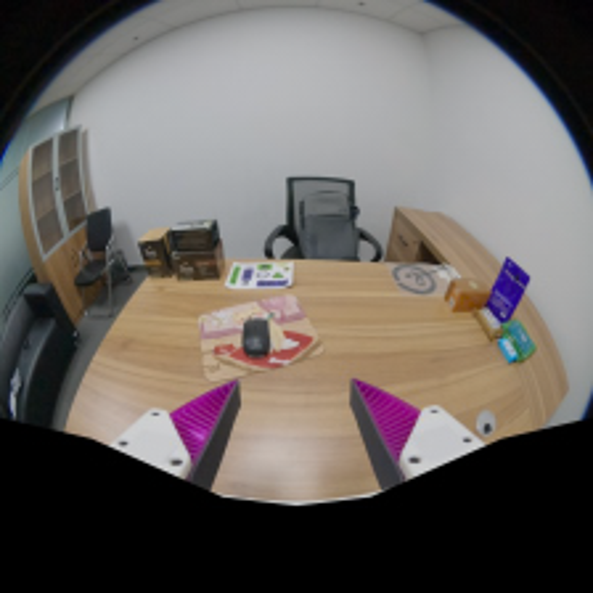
Query: Give me the depth of the surface at (x=303, y=342). [feet] Just the number.
Result: 1.6
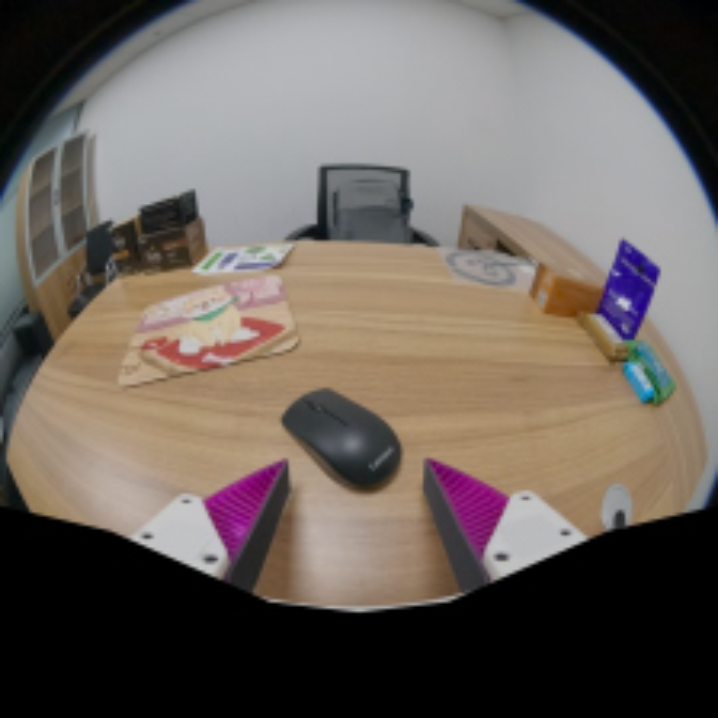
Query: Give me the depth of the surface at (x=440, y=203). [feet] Just the number.
Result: 4.9
